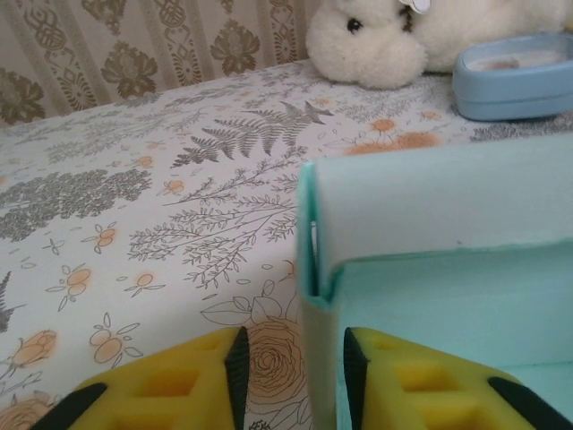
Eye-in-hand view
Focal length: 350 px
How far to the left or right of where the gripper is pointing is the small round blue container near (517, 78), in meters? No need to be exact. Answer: 0.17 m to the right.
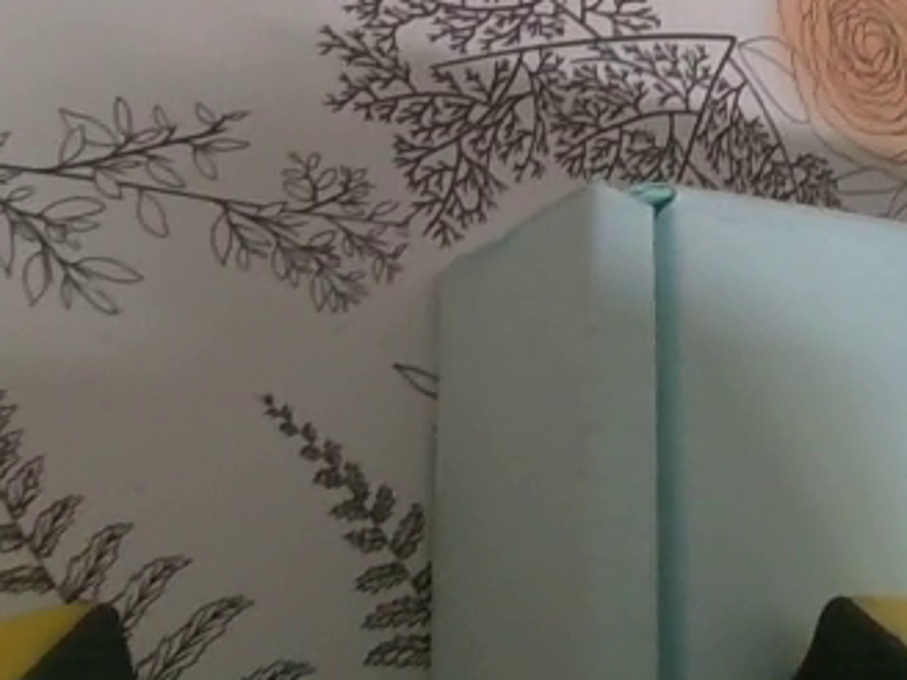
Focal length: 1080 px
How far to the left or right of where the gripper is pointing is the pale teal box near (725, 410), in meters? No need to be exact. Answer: 0.02 m to the right.
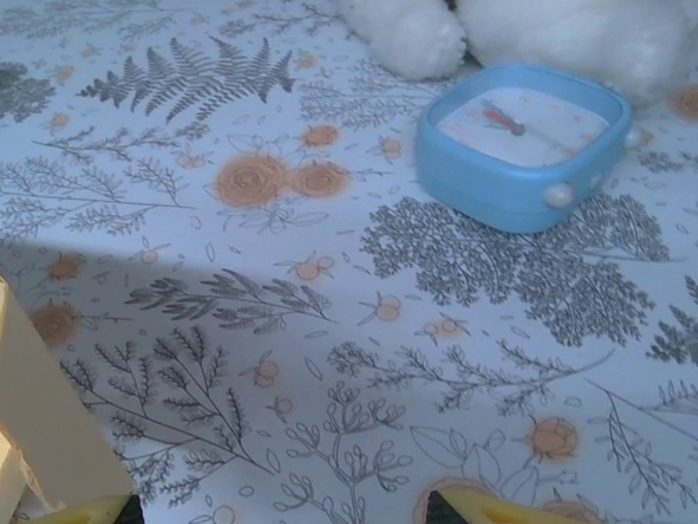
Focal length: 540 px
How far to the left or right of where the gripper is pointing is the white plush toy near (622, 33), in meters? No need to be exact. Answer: 0.17 m to the right.
